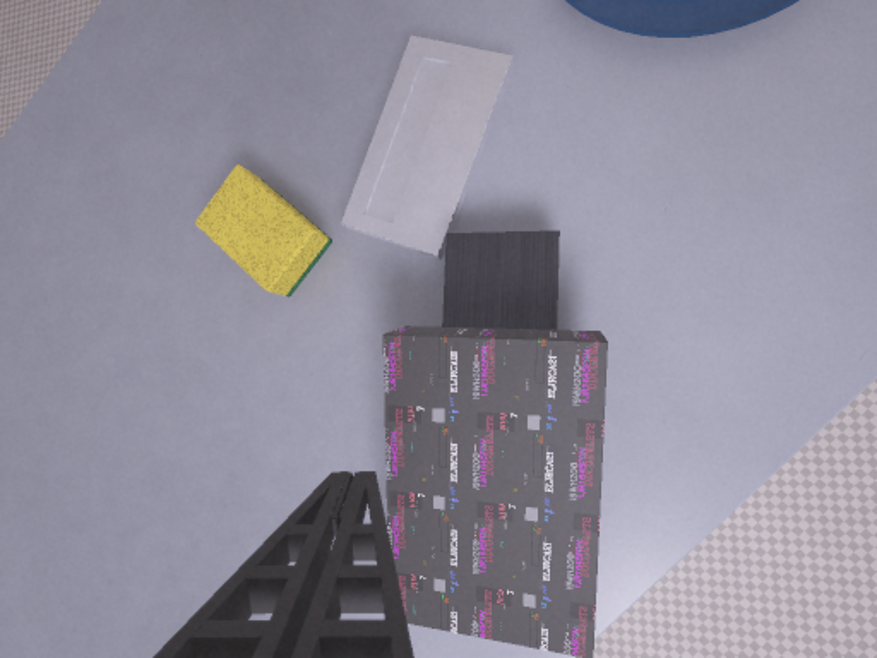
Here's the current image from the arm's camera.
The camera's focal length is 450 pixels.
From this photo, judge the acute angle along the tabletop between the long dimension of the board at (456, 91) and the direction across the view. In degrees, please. 69°.
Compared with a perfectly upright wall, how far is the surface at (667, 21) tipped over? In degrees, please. 69°.
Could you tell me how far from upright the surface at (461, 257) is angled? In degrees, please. 90°.
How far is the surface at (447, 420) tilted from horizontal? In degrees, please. 12°.
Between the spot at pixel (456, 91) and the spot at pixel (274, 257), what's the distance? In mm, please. 195 mm.
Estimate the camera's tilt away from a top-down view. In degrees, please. 15°.
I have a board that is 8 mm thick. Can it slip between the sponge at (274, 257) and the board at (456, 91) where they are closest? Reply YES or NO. YES.
